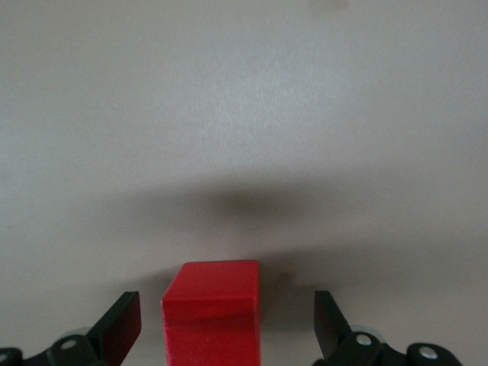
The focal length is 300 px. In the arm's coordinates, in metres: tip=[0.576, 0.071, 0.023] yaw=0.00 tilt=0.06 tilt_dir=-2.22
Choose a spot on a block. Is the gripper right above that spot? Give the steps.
Block: pixel (212, 313)
Spot straight below the gripper: (227, 298)
Gap right in the picture ≈ -0.006 m
Gap up in the picture ≈ 0.003 m
Picture right, in the arm's axes = (cos(yaw), sin(yaw)) = (cos(0.00), sin(0.00)) = (1.000, 0.000)
Picture up, in the arm's axes = (-sin(yaw), cos(yaw)) = (0.000, 1.000)
Move = gap right × picture right + gap up × picture up = -0.006 × (1.000, 0.000) + 0.003 × (0.000, 1.000) = (-0.006, 0.003) m
Target = tip + move = (0.576, 0.071) + (-0.006, 0.003) = (0.570, 0.074) m
Distance to move = √((-0.006)² + 0.003²) = 0.007 m
Lined up (within 0.02 m)? 0.007 < 0.02, so yes
